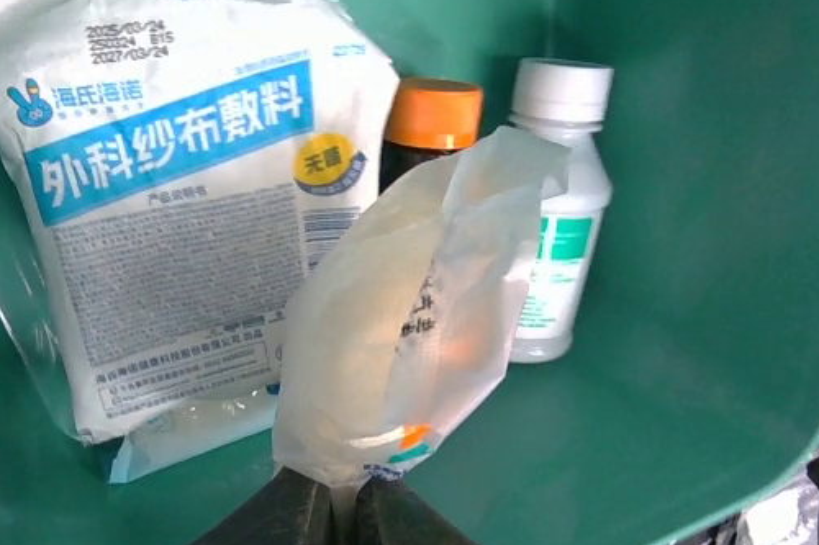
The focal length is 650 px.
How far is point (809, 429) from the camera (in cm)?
18.0
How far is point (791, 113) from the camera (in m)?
0.156
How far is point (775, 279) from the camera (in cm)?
17.6
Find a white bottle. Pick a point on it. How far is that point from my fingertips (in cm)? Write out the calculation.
Where the fingertips would meet: pixel (345, 442), depth ~ 14.9 cm
White bottle: pixel (559, 102), depth ~ 19.6 cm
Forward = object depth - fingertip depth = 19.6 - 14.9 = 4.7 cm
Right of the fingertips ~ 6.5 cm
Down from the fingertips ~ -9.8 cm
Straight-line distance = sqrt(forward**2 + right**2 + down**2) = sqrt(4.7**2 + 6.5**2 + (-9.8)**2) = 12.7 cm
